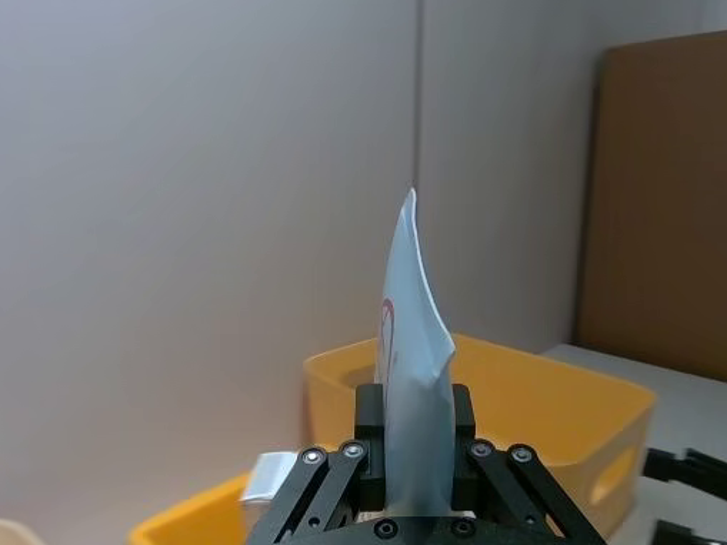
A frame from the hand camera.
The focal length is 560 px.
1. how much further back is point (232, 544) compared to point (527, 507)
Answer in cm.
29.1
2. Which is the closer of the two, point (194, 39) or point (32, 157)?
point (32, 157)
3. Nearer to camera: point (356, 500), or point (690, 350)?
point (356, 500)
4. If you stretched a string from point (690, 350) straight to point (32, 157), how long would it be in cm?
89.7
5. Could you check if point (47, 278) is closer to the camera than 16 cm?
No
